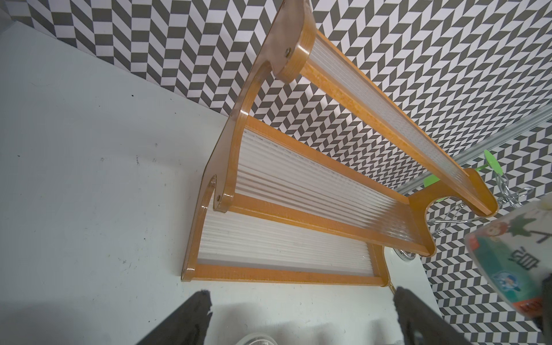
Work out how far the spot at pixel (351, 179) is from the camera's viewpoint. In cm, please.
Somewhere near 39.2 cm.
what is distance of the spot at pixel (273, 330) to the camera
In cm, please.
It's 32.5 cm away.
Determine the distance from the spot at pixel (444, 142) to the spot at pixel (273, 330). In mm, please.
Approximately 773 mm.
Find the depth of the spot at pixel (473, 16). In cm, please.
It's roughly 39.4 cm from the lens.
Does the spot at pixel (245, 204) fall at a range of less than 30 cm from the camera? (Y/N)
Y
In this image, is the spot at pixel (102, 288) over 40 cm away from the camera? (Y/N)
N
